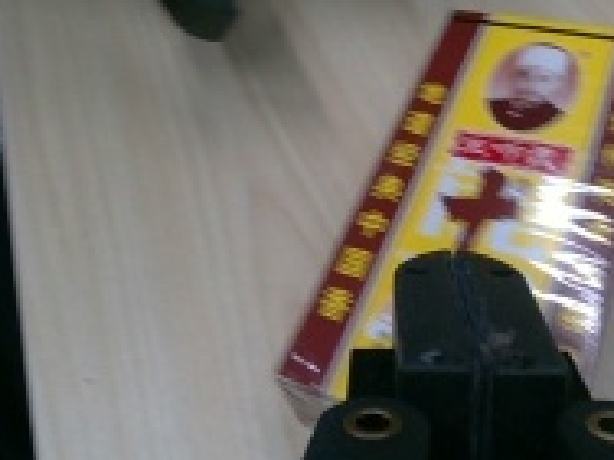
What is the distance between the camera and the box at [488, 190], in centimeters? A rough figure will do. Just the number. 16
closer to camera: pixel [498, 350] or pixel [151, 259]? pixel [498, 350]
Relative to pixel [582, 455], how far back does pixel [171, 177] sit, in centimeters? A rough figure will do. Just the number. 15
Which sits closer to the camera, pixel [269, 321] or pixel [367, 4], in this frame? pixel [269, 321]
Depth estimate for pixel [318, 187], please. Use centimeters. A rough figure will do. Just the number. 20
